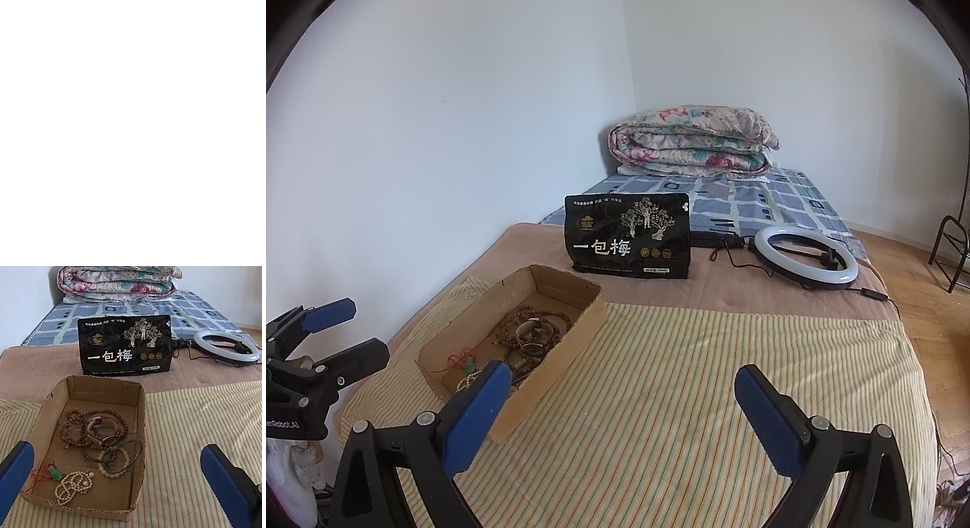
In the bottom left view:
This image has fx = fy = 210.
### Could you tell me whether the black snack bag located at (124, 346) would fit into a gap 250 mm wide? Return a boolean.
True

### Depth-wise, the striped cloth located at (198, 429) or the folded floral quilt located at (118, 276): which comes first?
The striped cloth.

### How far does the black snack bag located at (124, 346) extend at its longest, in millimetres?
238 mm.

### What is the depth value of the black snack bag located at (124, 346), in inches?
20.1 in.

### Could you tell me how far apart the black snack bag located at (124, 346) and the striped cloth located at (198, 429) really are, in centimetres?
26.7 cm.

